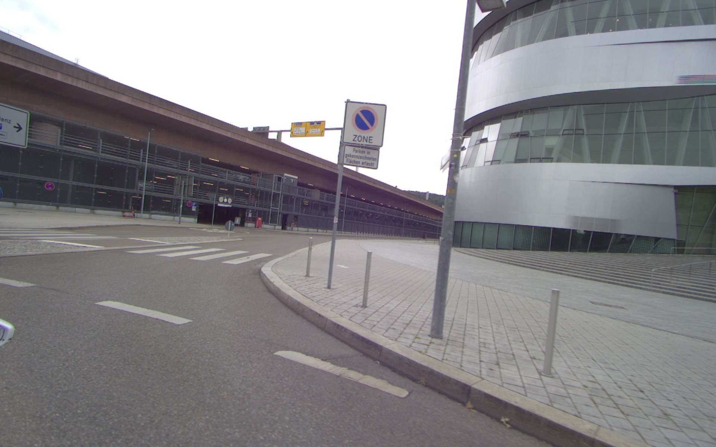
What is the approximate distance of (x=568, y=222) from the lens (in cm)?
4432

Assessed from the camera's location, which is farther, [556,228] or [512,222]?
[512,222]

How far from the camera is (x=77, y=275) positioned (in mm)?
7098

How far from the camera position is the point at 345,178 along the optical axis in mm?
69952

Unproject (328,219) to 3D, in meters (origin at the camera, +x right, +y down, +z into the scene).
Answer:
(-5.25, -2.34, 62.11)

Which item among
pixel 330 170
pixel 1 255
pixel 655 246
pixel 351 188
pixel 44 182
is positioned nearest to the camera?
pixel 1 255

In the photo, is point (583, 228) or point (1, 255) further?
point (583, 228)

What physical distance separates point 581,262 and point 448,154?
31297 mm

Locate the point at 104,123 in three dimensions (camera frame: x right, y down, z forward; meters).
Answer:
(-25.34, -10.55, 36.56)

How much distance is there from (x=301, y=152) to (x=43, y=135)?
101 feet

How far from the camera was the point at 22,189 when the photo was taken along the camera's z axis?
27.6 metres

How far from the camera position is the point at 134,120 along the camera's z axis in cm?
3897

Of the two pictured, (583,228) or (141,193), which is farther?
(583,228)

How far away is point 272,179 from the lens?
175 feet

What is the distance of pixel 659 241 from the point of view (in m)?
41.8

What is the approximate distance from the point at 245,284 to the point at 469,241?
160 ft

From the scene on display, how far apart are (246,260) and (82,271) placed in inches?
204

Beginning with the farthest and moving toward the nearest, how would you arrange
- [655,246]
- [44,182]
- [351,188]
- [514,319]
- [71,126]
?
[351,188]
[655,246]
[71,126]
[44,182]
[514,319]

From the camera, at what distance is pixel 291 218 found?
53993 mm

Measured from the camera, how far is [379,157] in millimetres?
7487

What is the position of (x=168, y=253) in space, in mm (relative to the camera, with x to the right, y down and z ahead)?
(-6293, 621, 12139)

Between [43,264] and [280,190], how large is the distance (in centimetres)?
4403

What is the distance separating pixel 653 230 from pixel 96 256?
51579mm
